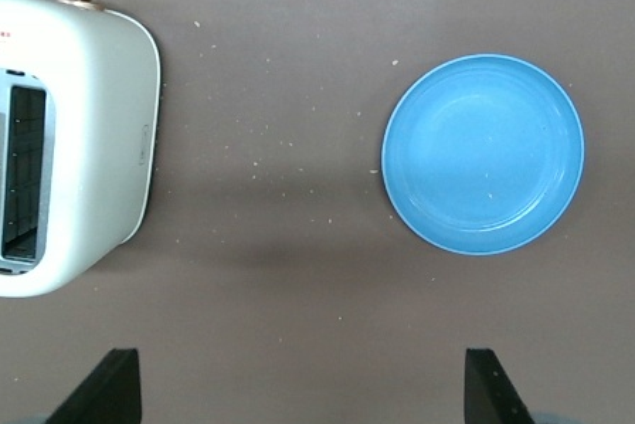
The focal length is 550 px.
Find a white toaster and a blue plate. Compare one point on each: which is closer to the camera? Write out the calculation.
White toaster: at (94, 132), depth: about 40.1 cm
Blue plate: at (482, 153), depth: about 55.1 cm
Compare the depths: 40.1 < 55.1
Closer to the camera: white toaster
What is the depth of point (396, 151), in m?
0.542
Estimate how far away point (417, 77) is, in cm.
54.6
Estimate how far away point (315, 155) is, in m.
0.556
